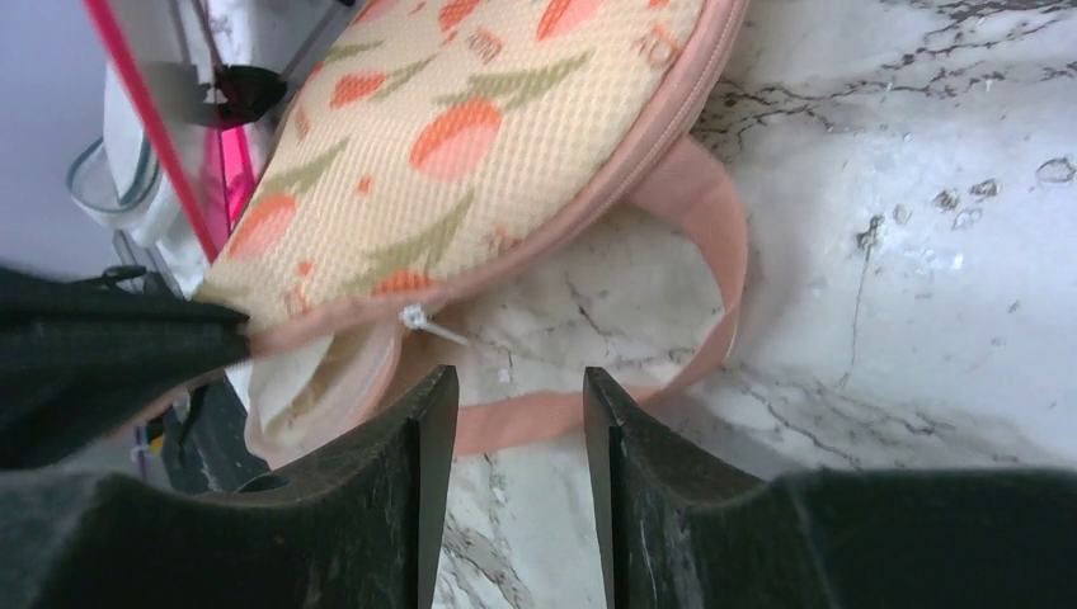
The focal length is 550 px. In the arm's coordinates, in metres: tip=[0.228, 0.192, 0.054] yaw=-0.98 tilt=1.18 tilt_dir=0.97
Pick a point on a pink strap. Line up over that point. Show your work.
Pink strap: pixel (686, 193)
Where the gripper would land: (610, 378)
Gap right in the picture ≈ 0.045 m
Gap up in the picture ≈ 0.044 m
Picture right, in the arm's axes = (cos(yaw), sin(yaw)) = (cos(-0.98), sin(-0.98)) = (0.557, -0.830)
Picture up, in the arm's axes = (-sin(yaw), cos(yaw)) = (0.830, 0.557)
Move = gap right * picture right + gap up * picture up = 0.045 * (0.557, -0.830) + 0.044 * (0.830, 0.557) = (0.062, -0.013) m
New position = tip + move = (0.228, 0.192) + (0.062, -0.013) = (0.290, 0.179) m
Length of the move = sqrt(0.062^2 + (-0.013)^2) = 0.063 m
Lined up to begin with (within 0.02 m)? 0.063 >= 0.02, so no
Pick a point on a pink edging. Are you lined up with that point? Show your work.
Pink edging: pixel (180, 187)
Where the gripper would land: (610, 378)
Gap right in the picture ≈ -0.143 m
Gap up in the picture ≈ 0.079 m
Picture right, in the arm's axes = (cos(yaw), sin(yaw)) = (cos(-0.98), sin(-0.98)) = (0.557, -0.830)
Picture up, in the arm's axes = (-sin(yaw), cos(yaw)) = (0.830, 0.557)
Move = gap right * picture right + gap up * picture up = -0.143 * (0.557, -0.830) + 0.079 * (0.830, 0.557) = (-0.014, 0.163) m
New position = tip + move = (0.228, 0.192) + (-0.014, 0.163) = (0.214, 0.355) m
Length of the move = sqrt((-0.014)^2 + 0.163^2) = 0.164 m
Lined up (within 0.02 m)? 0.164 >= 0.02, so no
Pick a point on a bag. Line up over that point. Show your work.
Bag: pixel (492, 117)
Where the gripper would land: (610, 378)
Gap right in the picture ≈ 0.012 m, ignoring height (the point only appears left of the landing spot because of the viewpoint)
Gap up in the picture ≈ 0.063 m
Picture right, in the arm's axes = (cos(yaw), sin(yaw)) = (cos(-0.98), sin(-0.98)) = (0.557, -0.830)
Picture up, in the arm's axes = (-sin(yaw), cos(yaw)) = (0.830, 0.557)
Move = gap right * picture right + gap up * picture up = 0.012 * (0.557, -0.830) + 0.063 * (0.830, 0.557) = (0.059, 0.025) m
New position = tip + move = (0.228, 0.192) + (0.059, 0.025) = (0.287, 0.217) m
Length of the move = sqrt(0.059^2 + 0.025^2) = 0.064 m
Lined up to begin with (within 0.02 m)? 0.064 >= 0.02, so no
